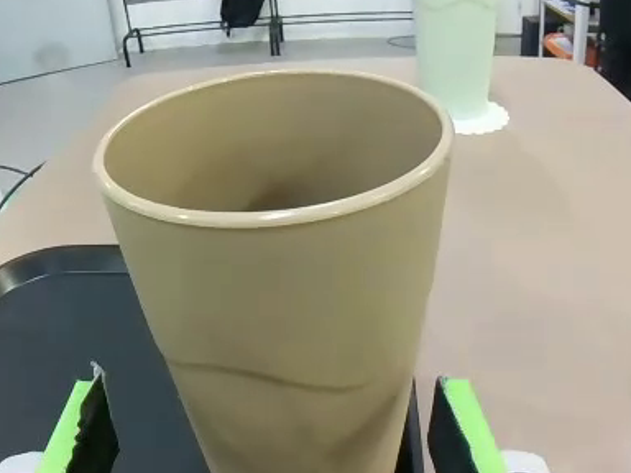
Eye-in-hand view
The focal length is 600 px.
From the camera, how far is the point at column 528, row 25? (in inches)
I'd estimate 118.4 inches.
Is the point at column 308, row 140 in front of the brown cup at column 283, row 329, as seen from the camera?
No
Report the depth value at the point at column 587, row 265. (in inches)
About 13.6 inches.
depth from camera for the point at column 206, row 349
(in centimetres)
I'd say 13.2 centimetres.
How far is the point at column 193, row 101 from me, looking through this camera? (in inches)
The point at column 193, row 101 sits about 6.5 inches away.
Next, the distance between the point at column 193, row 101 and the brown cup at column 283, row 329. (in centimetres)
Looks like 7.8 centimetres.
